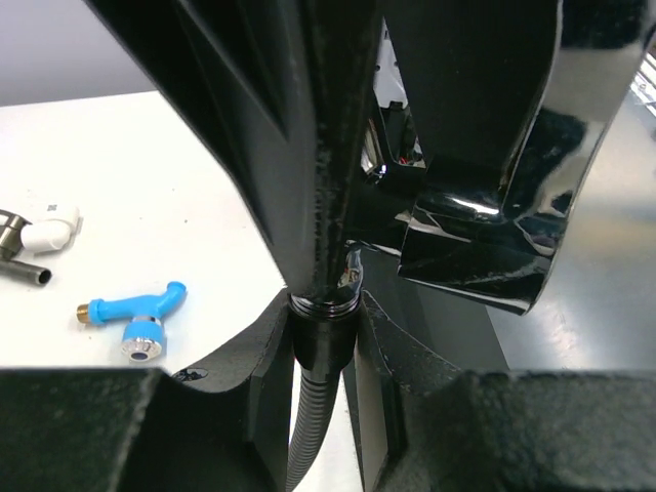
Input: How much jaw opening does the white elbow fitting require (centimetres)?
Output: 3.7 centimeters
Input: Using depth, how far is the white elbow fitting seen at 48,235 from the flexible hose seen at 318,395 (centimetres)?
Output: 46.9 centimeters
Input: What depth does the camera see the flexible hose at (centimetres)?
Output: 12.9 centimeters
